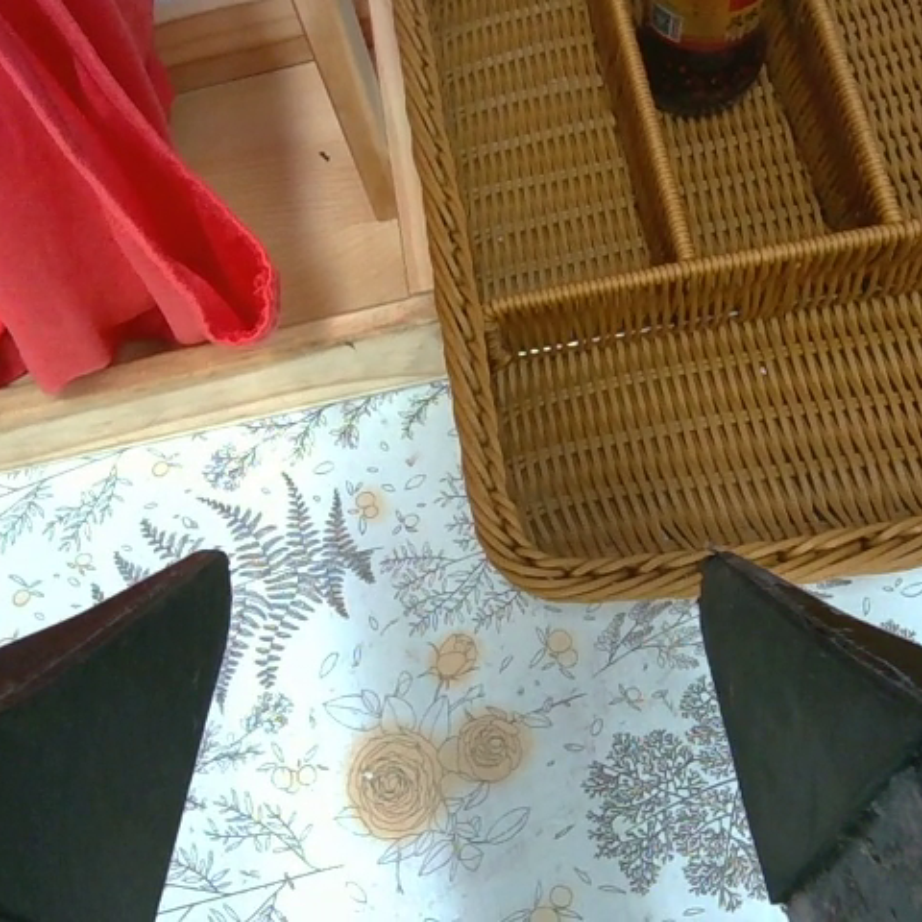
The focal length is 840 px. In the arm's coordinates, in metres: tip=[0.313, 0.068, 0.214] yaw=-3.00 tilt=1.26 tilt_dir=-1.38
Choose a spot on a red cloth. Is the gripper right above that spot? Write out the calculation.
Red cloth: pixel (60, 248)
Spot straight below the gripper: (542, 700)
Error right in the picture ≈ -0.138 m
Error up in the picture ≈ 0.124 m
Picture right, in the arm's axes = (cos(yaw), sin(yaw)) = (cos(-3.00), sin(-3.00)) = (-0.990, -0.141)
Picture up, in the arm's axes = (-sin(yaw), cos(yaw)) = (0.141, -0.990)
Move = error right * picture right + error up * picture up = -0.138 * (-0.990, -0.141) + 0.124 * (0.141, -0.990) = (0.154, -0.103) m
Goal = tip + move = (0.313, 0.068) + (0.154, -0.103) = (0.467, -0.035) m
Distance to move = sqrt(0.154^2 + (-0.103)^2) = 0.185 m
Lined up (within 0.02 m)? 0.185 >= 0.02, so no
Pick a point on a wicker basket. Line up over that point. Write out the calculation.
Wicker basket: pixel (857, 335)
Spot straight below the gripper: (542, 700)
Error right in the picture ≈ 0.147 m
Error up in the picture ≈ 0.157 m
Picture right, in the arm's axes = (cos(yaw), sin(yaw)) = (cos(-3.00), sin(-3.00)) = (-0.990, -0.141)
Picture up, in the arm's axes = (-sin(yaw), cos(yaw)) = (0.141, -0.990)
Move = error right * picture right + error up * picture up = 0.147 * (-0.990, -0.141) + 0.157 * (0.141, -0.990) = (-0.123, -0.176) m
Goal = tip + move = (0.313, 0.068) + (-0.123, -0.176) = (0.190, -0.108) m
Distance to move = sqrt((-0.123)^2 + (-0.176)^2) = 0.215 m
Lined up to begin with (within 0.02 m)? 0.215 >= 0.02, so no
